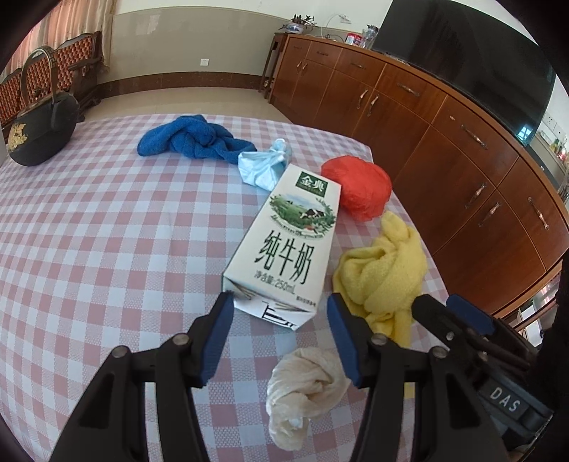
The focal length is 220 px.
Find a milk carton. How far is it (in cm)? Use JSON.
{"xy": [288, 245], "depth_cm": 12.9}
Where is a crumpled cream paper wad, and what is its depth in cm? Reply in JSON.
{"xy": [305, 387], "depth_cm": 8.7}
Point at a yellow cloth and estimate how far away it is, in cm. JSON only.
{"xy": [383, 274], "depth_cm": 12.2}
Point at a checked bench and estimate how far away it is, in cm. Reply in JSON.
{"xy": [106, 230], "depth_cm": 14.1}
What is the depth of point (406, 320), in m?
0.125
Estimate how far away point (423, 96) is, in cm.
61.4
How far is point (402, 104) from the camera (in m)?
0.725
